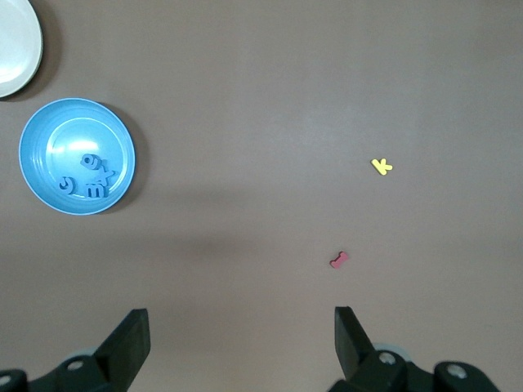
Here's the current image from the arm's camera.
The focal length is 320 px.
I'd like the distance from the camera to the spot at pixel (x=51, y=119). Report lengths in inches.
21.3 inches
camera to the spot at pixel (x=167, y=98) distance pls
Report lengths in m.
0.548 metres
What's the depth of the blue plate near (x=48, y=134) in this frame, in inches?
21.5 inches
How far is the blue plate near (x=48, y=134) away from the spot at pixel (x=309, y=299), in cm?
54.9 centimetres
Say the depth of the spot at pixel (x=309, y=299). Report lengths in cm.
58.4 centimetres
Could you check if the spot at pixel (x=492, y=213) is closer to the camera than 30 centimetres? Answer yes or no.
No
